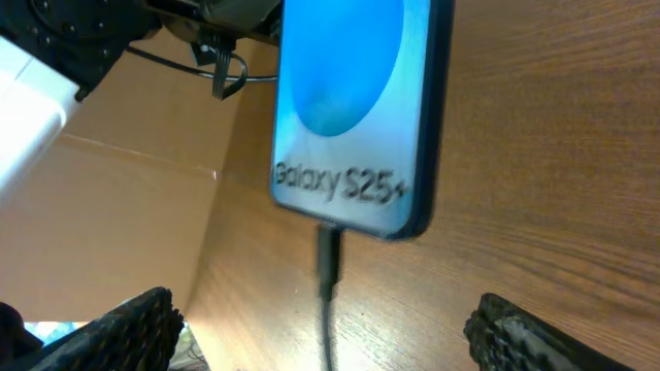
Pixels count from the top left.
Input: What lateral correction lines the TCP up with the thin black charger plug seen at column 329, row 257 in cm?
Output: 0.1 to the right
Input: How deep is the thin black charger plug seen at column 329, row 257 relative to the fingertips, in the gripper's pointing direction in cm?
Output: 2.4
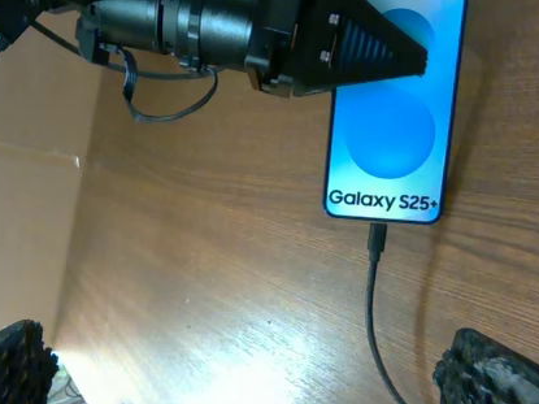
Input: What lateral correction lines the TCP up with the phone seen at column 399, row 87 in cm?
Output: 9.1 to the right
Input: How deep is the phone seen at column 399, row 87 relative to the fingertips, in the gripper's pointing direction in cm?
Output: 19.0
